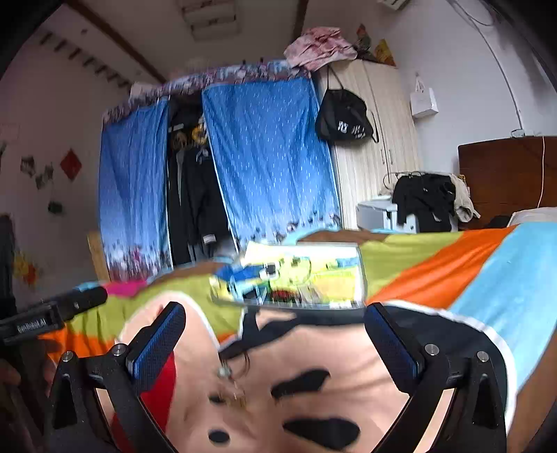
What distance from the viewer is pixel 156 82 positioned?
110.5 cm

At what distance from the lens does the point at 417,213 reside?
82.0cm

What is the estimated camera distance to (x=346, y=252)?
594mm

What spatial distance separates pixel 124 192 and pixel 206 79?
928 millimetres

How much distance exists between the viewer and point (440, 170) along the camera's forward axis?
3.524 feet

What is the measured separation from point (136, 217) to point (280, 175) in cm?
96.6

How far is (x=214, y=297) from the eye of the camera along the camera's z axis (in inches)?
18.59

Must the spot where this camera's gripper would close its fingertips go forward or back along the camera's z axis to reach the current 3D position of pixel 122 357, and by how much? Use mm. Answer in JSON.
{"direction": "back", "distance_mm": 71}

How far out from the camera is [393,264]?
500 millimetres

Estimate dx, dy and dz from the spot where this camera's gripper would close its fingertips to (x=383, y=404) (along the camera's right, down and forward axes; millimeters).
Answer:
(136, 168, 57)

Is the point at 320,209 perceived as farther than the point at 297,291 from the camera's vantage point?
Yes

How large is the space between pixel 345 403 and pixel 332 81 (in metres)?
1.541

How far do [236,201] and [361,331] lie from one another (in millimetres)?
1018

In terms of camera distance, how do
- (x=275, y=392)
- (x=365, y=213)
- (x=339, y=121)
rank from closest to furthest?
1. (x=275, y=392)
2. (x=339, y=121)
3. (x=365, y=213)

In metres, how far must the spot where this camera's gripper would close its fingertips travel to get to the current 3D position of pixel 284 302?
0.317

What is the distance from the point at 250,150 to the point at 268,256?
79.1 cm

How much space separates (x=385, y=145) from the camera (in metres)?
1.177

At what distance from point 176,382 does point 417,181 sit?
3.967 ft

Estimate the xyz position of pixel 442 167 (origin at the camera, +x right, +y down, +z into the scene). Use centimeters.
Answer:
(112.9, -50.9, 105.0)

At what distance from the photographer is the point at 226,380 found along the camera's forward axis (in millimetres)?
328

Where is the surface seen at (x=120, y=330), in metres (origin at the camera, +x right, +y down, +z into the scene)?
(-0.400, 0.226, 0.413)

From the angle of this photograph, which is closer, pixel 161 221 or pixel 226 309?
pixel 226 309

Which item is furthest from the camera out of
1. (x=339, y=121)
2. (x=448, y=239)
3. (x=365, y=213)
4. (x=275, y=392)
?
(x=365, y=213)

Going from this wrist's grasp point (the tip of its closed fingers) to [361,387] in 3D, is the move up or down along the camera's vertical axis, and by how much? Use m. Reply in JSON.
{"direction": "down", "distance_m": 0.177}

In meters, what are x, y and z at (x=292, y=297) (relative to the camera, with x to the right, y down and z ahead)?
(0.038, 0.115, 0.443)

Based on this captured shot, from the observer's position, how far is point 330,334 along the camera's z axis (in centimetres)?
35.7

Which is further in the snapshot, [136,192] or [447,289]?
[136,192]
